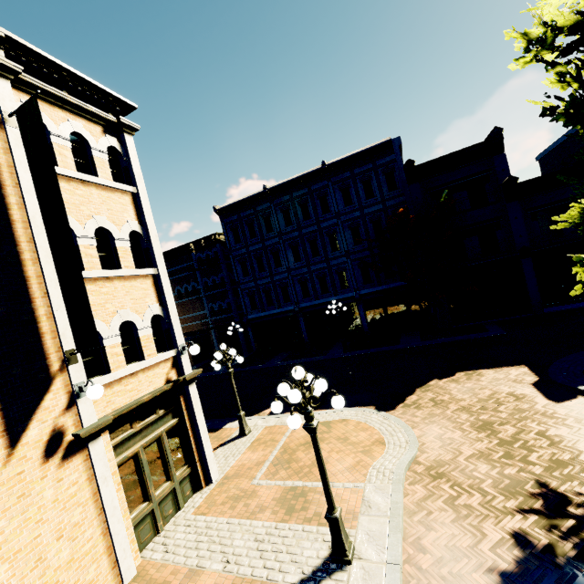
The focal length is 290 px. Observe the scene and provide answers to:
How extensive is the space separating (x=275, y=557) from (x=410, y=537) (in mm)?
2710

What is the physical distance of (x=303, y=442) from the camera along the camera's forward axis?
995 cm

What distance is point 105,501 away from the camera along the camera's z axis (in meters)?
6.11

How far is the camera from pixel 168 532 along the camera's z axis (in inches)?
287

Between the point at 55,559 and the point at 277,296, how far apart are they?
66.1 feet

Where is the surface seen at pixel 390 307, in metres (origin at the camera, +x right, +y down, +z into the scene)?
(6.67, 1.02, 19.84)

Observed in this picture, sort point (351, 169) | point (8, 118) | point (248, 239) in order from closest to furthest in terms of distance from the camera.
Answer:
point (8, 118)
point (351, 169)
point (248, 239)

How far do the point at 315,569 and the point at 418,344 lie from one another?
14.5 metres

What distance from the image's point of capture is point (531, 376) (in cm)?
1083

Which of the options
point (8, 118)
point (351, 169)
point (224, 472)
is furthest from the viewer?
point (351, 169)

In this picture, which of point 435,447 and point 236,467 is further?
point 236,467

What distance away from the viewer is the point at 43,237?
615 centimetres

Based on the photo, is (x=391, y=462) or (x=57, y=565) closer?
(x=57, y=565)

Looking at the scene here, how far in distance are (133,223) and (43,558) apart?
7477 mm

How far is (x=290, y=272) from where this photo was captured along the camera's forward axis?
78.7 ft

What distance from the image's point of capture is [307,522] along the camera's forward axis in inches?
259

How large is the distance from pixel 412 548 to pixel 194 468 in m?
6.12

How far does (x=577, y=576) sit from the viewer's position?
4.45 m

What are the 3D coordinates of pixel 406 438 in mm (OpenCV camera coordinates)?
(3484, 4455, 8883)

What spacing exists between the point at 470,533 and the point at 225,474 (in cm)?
671

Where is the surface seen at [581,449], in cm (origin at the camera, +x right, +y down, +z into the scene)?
(680, 370, 686)

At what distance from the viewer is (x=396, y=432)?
9.34 m

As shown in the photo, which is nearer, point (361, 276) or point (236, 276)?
point (361, 276)
